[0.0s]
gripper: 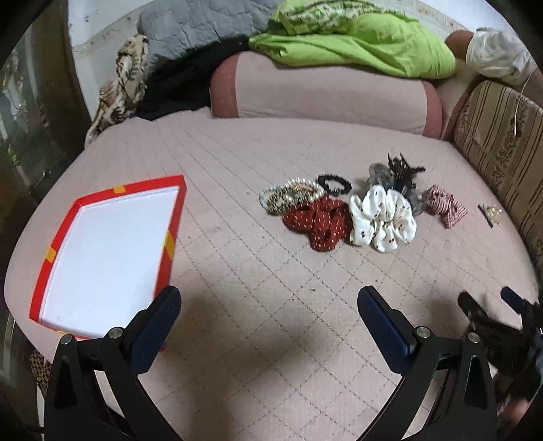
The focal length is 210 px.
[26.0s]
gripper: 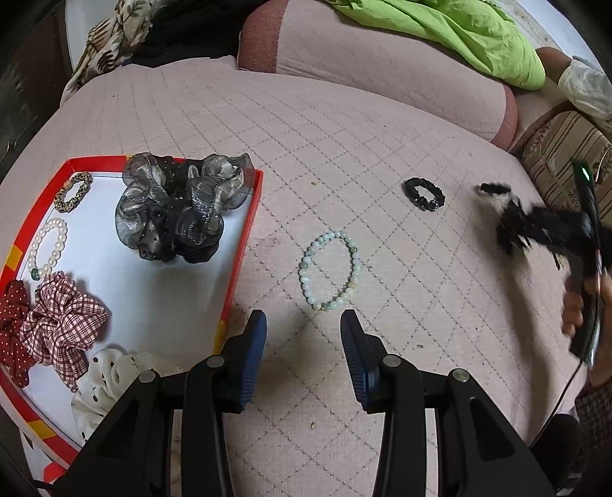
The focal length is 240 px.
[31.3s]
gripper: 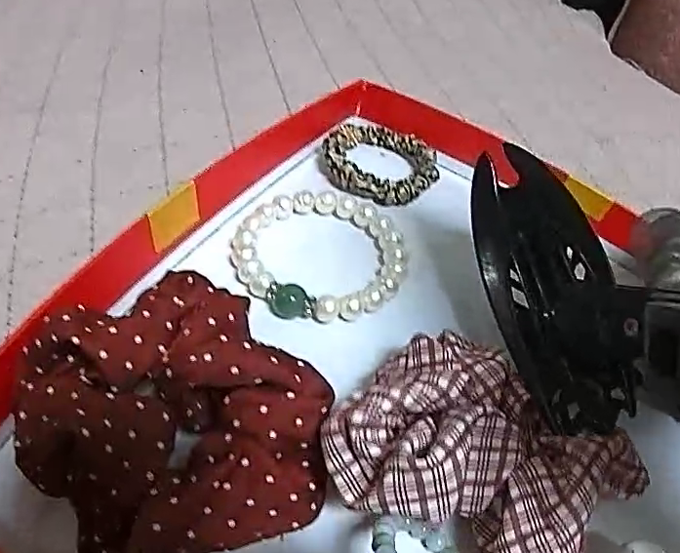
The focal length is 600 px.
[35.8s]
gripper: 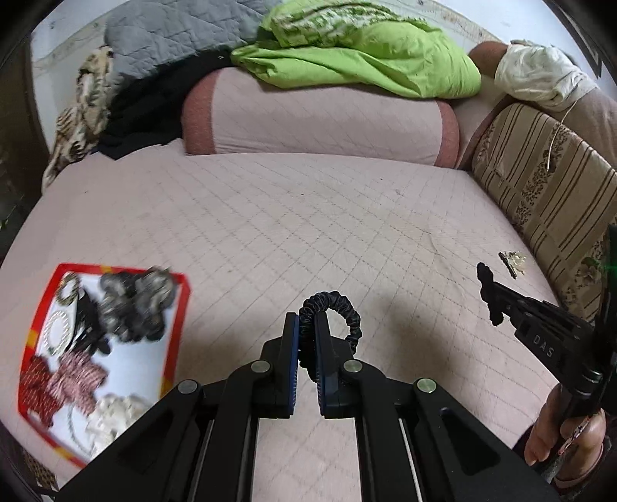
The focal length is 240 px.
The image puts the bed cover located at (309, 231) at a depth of 36.1 centimeters.
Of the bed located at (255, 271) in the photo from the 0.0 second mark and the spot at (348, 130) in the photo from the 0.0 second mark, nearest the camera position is the bed located at (255, 271) in the photo from the 0.0 second mark.
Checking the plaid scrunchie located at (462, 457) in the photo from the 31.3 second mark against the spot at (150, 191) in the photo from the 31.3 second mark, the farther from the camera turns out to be the spot at (150, 191) in the photo from the 31.3 second mark.
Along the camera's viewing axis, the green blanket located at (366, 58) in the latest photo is 41.7 centimeters out.
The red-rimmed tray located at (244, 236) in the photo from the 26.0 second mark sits 15.7 centimeters from the camera.
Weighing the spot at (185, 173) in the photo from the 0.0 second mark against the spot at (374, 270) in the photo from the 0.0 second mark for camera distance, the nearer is the spot at (374, 270) in the photo from the 0.0 second mark.
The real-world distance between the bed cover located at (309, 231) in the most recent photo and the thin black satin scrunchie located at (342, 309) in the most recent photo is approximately 23.7 centimeters.
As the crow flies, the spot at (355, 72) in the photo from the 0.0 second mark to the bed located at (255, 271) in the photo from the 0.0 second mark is 62.4 centimeters.
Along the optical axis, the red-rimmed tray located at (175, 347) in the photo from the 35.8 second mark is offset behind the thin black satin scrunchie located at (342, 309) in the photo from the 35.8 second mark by 7.8 centimeters.
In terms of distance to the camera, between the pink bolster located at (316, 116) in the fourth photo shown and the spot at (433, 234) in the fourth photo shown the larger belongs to the pink bolster located at (316, 116) in the fourth photo shown.
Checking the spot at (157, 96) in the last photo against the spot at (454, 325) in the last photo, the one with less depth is the spot at (454, 325) in the last photo.
